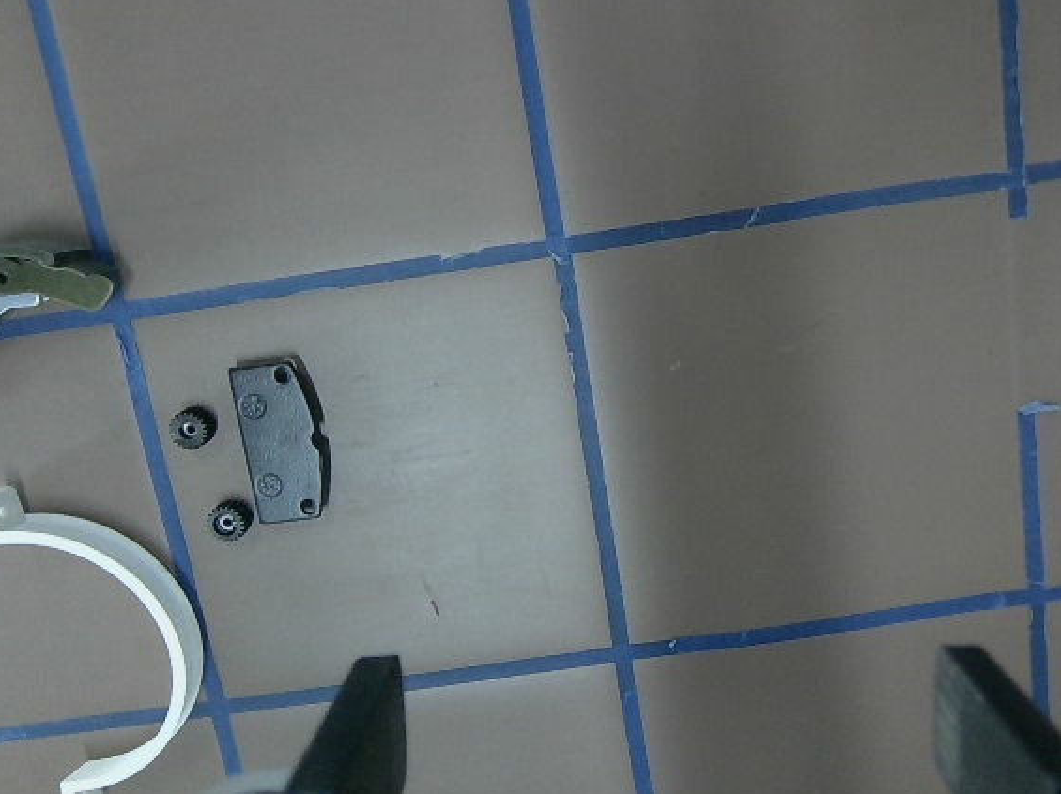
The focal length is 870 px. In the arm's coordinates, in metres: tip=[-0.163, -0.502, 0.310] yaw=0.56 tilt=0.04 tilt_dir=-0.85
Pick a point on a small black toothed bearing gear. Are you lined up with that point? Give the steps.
Small black toothed bearing gear: at (196, 425)
Going straight down, the gripper lands at: (618, 375)
Gap right in the picture ≈ -0.229 m
Gap up in the picture ≈ -0.021 m
Picture right, in the arm's axes = (cos(yaw), sin(yaw)) = (cos(0.56), sin(0.56)) = (0.847, 0.531)
Picture up, in the arm's axes = (-sin(yaw), cos(yaw)) = (-0.531, 0.847)
Move = gap right × picture right + gap up × picture up = -0.229 × (0.847, 0.531) + (-0.021) × (-0.531, 0.847) = (-0.183, -0.139) m
Goal = tip + move = (-0.163, -0.502) + (-0.183, -0.139) = (-0.346, -0.641) m
Distance to move = √((-0.183)² + (-0.139)²) = 0.230 m
Lined up (within 0.02 m)? 0.230 ≥ 0.02, so no
